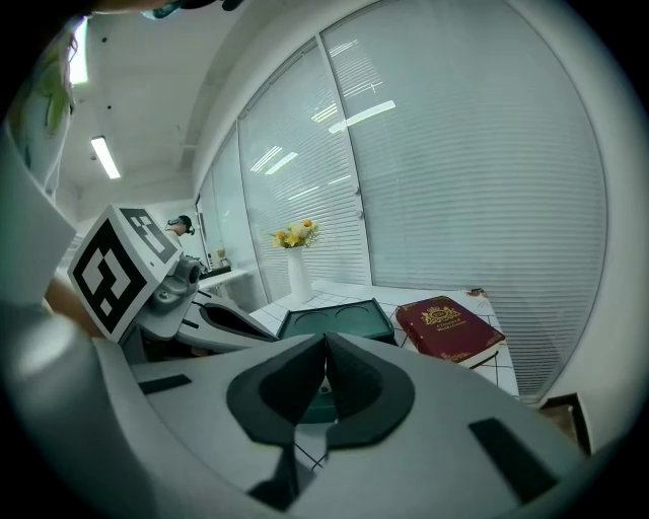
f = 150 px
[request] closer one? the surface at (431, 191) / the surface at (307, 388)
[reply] surface at (307, 388)
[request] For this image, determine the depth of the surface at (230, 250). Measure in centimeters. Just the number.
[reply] 177.9
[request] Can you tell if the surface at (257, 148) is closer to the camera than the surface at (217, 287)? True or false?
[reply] True
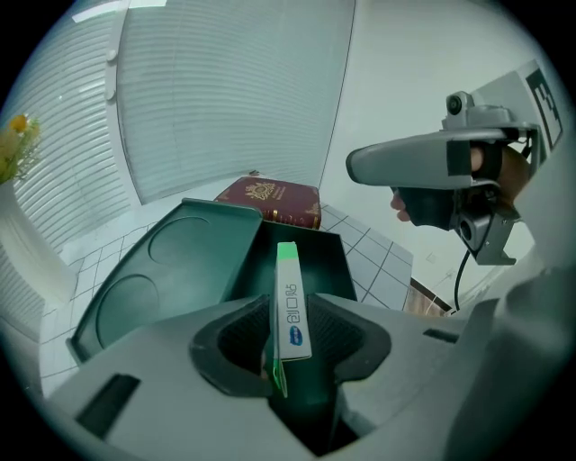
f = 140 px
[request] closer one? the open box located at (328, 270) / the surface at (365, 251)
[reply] open box located at (328, 270)
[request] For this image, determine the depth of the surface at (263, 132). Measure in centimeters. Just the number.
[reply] 50.4
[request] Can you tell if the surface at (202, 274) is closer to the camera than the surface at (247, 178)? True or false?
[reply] True
